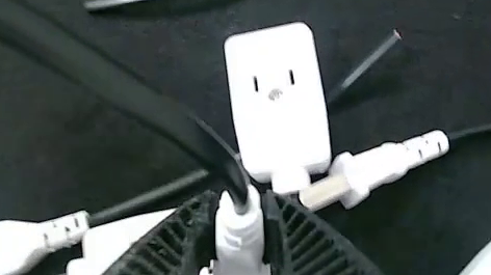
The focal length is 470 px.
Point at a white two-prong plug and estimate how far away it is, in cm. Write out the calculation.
Position in the image: (239, 257)
Edges: (215, 247), (263, 240)
Span in the image = sqrt((263 - 215)**2 + (247 - 240)**2) = 49 px
Actual span ~ 1.2 cm
Depth = focal length * actual span / span in the image = 470 * 1.2 / 49 = 11.5 cm
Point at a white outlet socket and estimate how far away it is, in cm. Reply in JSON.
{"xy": [277, 102], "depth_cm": 15.3}
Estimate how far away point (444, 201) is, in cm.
15.8
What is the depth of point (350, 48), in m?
0.181
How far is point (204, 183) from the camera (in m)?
0.169
